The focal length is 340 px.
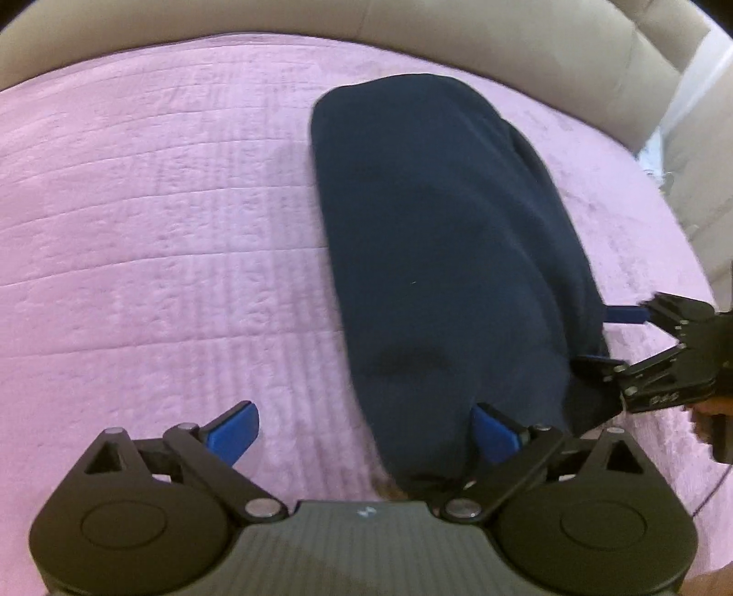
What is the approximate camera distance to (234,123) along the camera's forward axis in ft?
1.014

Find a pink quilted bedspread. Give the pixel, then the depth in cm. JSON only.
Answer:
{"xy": [151, 220], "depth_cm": 24.0}

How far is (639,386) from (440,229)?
0.190 m

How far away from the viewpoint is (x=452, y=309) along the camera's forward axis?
17.7cm

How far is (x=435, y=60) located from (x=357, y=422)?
0.641 metres

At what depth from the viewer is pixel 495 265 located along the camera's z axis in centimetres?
18.8

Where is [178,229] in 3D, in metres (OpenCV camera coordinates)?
(-0.158, -0.077, 0.243)

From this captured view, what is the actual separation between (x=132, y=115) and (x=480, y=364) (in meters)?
0.460

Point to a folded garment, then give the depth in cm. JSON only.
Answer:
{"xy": [439, 257], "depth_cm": 18.6}

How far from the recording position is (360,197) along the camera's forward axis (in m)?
0.205

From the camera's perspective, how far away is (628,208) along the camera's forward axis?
1.687ft

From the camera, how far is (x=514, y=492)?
0.066 metres

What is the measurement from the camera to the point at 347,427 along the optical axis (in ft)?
0.715

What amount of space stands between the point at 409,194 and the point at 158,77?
0.447 meters

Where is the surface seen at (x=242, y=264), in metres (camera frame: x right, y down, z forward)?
(-0.097, -0.044, 0.245)

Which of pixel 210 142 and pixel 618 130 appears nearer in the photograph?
pixel 210 142

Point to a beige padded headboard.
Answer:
(458, 31)

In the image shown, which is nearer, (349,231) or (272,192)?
(349,231)

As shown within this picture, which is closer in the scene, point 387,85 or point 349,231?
point 349,231

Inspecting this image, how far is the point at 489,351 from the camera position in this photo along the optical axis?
174 millimetres
